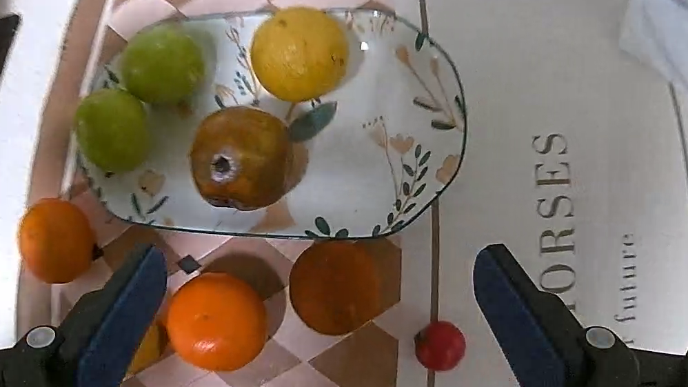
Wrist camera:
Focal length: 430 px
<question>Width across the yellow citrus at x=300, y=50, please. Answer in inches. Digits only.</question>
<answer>2.3</answer>
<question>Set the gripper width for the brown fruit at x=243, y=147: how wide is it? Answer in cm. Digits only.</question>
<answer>5.5</answer>
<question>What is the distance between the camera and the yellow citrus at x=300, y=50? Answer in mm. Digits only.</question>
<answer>246</answer>
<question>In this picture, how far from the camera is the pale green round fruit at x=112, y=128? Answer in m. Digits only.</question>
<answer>0.258</answer>
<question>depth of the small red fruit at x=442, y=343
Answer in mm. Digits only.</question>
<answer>221</answer>
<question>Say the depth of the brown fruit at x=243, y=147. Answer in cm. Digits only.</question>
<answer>22.5</answer>
